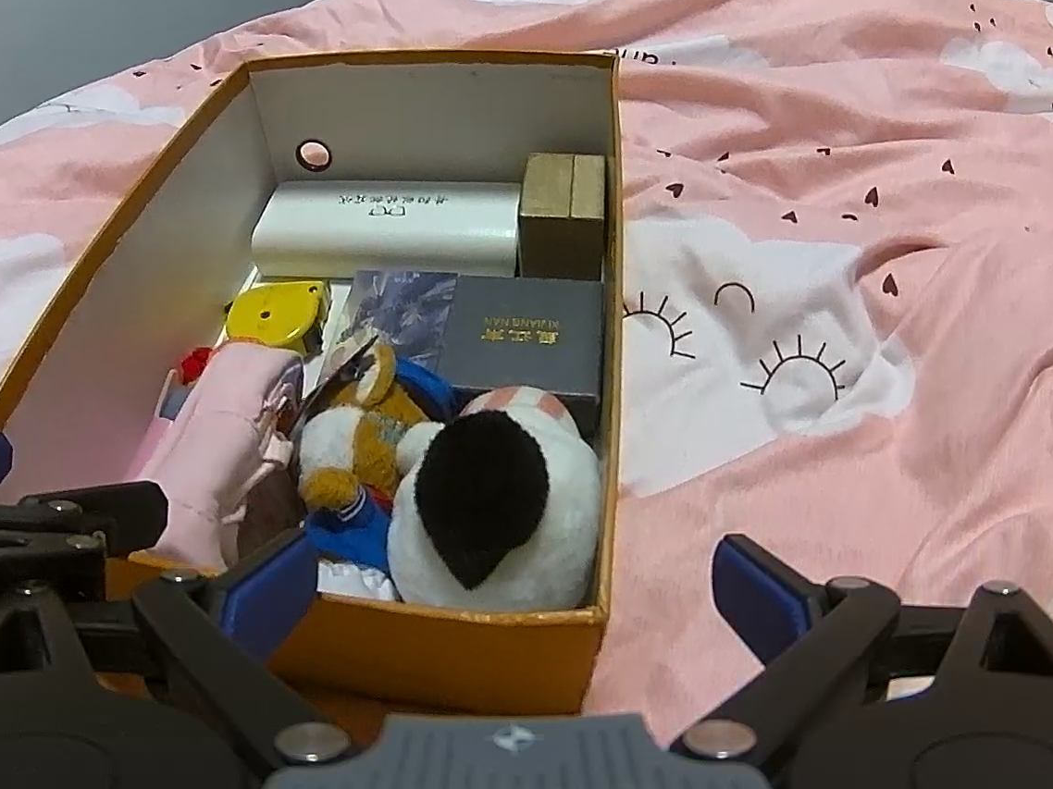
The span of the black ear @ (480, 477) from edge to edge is 4.1 centimeters.
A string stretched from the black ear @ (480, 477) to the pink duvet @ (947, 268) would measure 31.0 centimeters.
